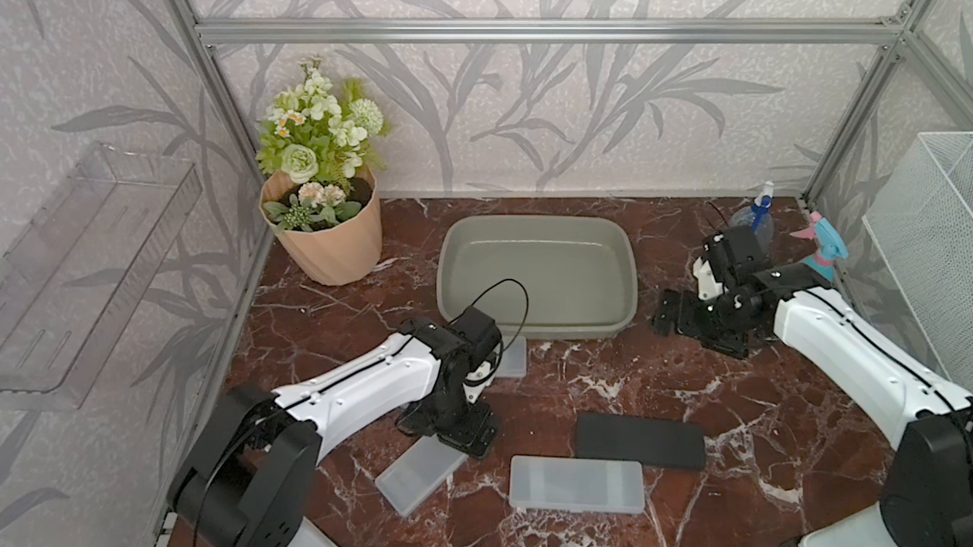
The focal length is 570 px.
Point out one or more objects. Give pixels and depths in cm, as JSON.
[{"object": "artificial green white flowers", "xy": [316, 139], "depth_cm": 91.9}]
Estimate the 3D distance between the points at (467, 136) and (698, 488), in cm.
76.0
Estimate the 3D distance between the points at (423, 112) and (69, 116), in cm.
55.6
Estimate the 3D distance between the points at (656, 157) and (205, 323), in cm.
94.1
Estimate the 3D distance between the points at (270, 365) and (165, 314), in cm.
18.4
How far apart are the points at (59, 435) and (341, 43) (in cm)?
71.0
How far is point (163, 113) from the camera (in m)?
0.919
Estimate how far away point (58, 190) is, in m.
0.700
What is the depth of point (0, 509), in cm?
62.8
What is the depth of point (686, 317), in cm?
78.7
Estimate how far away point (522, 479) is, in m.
0.841
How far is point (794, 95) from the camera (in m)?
1.095
